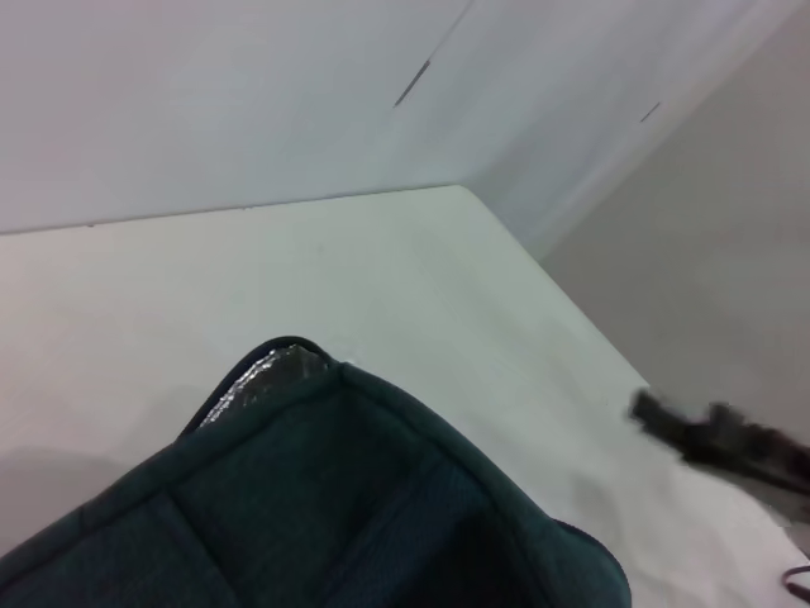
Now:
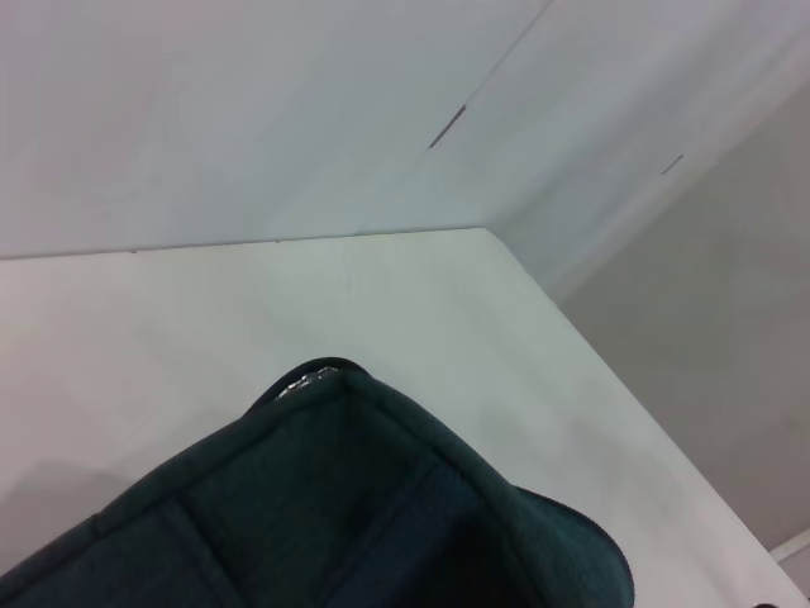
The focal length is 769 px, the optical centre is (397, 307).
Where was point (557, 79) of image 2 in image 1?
[523, 29]
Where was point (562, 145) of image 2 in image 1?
[533, 97]
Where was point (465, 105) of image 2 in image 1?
[428, 61]
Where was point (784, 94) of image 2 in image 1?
[758, 35]
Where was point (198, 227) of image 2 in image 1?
[159, 198]
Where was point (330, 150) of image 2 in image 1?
[292, 112]
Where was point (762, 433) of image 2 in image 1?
[745, 377]
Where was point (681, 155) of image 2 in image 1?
[656, 102]
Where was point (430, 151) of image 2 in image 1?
[397, 109]
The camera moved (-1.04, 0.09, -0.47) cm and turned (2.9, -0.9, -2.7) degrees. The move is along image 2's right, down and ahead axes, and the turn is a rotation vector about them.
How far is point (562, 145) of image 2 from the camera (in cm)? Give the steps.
Same point in image 1: (533, 97)
Lens distortion: small
Corrected for the turn = (533, 97) rotated by (-2.9, 0.9, 2.7) degrees = (553, 145)
Shift in x = 553 - 562 = -9 px, too small to triangulate
Estimated depth: about 78.8 cm
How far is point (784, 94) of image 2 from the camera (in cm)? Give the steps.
Same point in image 1: (758, 35)
Lens distortion: small
Corrected for the turn = (758, 35) rotated by (-2.9, 0.9, 2.7) degrees = (778, 93)
Shift in x = 778 - 784 = -6 px, too small to triangulate
Estimated depth: about 126.3 cm
